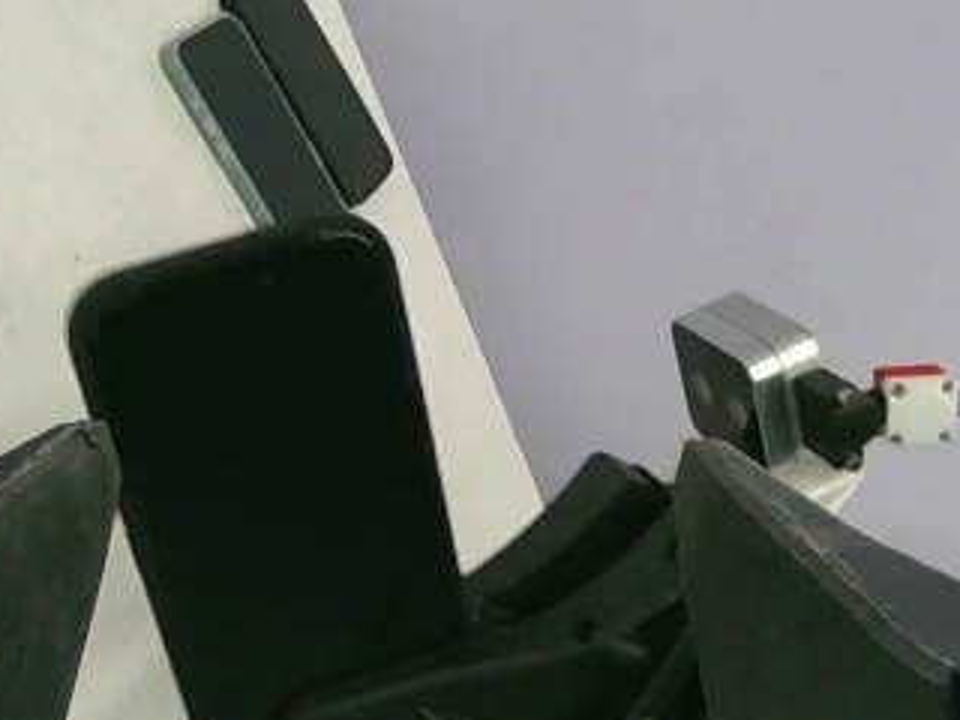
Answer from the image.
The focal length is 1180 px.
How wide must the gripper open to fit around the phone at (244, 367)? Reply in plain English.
A gripper closing on the phone at (244, 367) needs an opening of about 0.072 m.

